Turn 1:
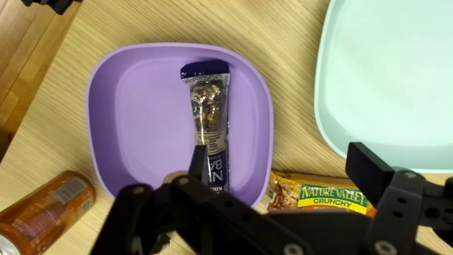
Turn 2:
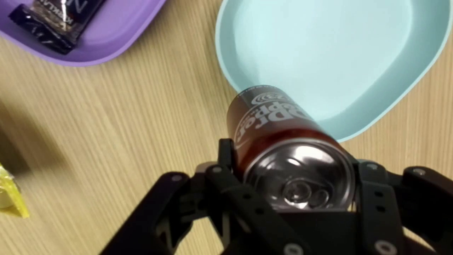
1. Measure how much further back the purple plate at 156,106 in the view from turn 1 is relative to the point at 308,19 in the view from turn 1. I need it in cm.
Approx. 4.1 cm.
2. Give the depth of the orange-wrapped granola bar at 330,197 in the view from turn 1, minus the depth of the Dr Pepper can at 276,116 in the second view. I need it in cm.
10.8 cm.
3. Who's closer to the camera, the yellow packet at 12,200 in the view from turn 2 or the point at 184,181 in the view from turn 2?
The point at 184,181 in the view from turn 2.
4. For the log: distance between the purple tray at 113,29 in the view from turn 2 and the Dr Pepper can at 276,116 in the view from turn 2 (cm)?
Approx. 17.1 cm.
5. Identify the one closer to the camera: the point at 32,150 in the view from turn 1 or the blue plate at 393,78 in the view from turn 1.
The blue plate at 393,78 in the view from turn 1.
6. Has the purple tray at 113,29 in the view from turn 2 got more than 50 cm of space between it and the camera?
No.
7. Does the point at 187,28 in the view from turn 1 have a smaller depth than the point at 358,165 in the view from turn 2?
No.
